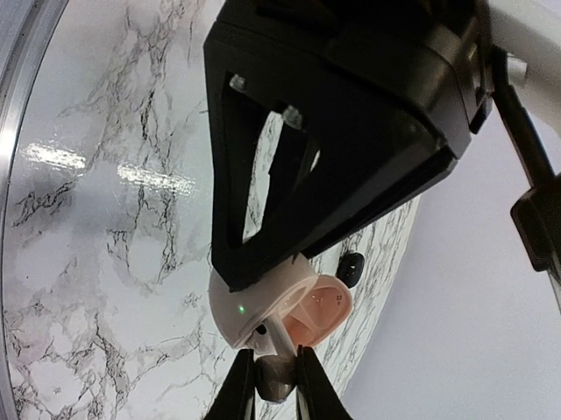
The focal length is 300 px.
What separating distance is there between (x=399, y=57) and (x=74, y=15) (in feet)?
0.554

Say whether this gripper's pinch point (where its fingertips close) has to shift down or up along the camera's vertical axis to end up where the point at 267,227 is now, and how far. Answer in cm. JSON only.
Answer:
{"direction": "up", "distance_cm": 4.7}

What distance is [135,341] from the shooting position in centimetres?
20.0

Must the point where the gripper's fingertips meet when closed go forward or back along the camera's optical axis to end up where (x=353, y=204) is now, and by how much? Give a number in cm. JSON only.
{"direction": "back", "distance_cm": 3.0}

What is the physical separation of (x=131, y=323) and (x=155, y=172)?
0.112m

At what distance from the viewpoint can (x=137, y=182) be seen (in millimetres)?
176

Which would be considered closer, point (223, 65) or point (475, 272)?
point (223, 65)

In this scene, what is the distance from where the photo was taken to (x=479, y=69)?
0.174ft

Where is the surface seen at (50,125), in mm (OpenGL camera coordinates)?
(-119, 44, -127)

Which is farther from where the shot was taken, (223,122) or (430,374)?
(430,374)

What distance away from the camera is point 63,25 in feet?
0.373

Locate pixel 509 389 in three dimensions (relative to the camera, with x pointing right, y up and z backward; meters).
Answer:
(0.539, -0.415, -0.453)

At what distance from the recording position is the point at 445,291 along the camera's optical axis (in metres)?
0.604

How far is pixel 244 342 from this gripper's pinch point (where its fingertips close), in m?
0.016

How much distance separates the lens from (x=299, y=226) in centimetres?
7.2

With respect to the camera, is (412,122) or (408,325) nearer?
(412,122)

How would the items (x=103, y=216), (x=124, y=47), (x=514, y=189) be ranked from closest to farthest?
(x=124, y=47), (x=103, y=216), (x=514, y=189)

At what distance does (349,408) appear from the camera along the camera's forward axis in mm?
694

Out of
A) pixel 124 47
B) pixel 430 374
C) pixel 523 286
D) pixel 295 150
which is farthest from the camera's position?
pixel 430 374

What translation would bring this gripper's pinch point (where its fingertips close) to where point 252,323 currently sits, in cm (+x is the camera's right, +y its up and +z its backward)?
(-0.8, 1.3, -0.4)

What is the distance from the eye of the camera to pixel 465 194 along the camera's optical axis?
60.6cm

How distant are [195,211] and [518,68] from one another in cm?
20.4

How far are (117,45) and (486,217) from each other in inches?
28.45

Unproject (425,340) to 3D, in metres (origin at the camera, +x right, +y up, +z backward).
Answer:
(0.364, -0.317, -0.613)

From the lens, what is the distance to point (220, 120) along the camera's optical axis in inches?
3.24

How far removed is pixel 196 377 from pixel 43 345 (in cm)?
15.8

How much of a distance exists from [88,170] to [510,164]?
0.760m
